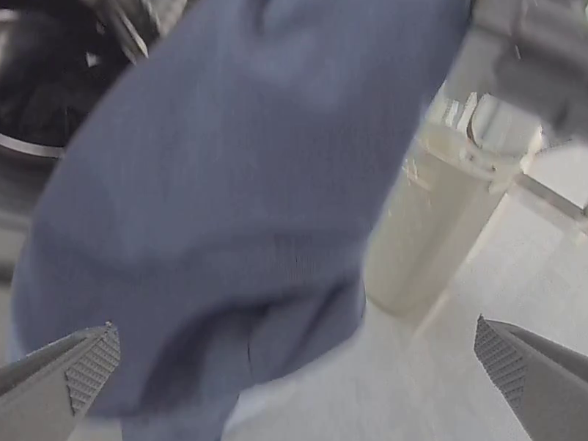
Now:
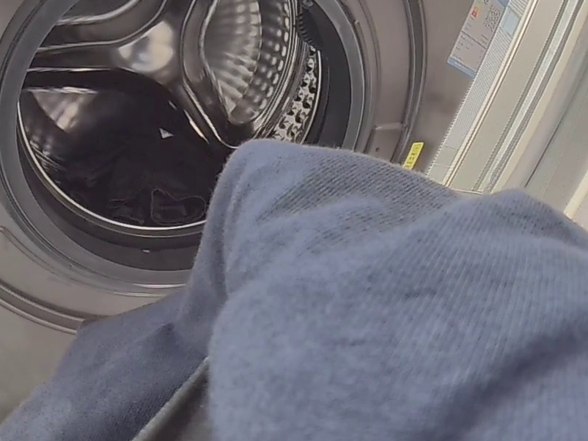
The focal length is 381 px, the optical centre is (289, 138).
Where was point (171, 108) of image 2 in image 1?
[99, 33]
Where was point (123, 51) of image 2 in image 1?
out of view
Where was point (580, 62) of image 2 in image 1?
out of view
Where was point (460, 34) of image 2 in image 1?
out of view
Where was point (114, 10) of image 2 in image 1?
out of view
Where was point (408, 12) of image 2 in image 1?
out of view
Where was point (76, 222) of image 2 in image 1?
out of view
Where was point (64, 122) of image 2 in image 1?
out of view
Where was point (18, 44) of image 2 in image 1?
out of view
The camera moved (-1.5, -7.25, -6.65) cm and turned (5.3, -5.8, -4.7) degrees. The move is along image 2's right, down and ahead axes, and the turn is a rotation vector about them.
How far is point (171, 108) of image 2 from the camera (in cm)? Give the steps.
In image 1: (99, 33)
Lens distortion: too large to triangulate
Depth ≈ 56.7 cm
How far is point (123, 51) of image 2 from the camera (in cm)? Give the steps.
In image 1: out of view, so can't triangulate
Depth ≈ 50.0 cm
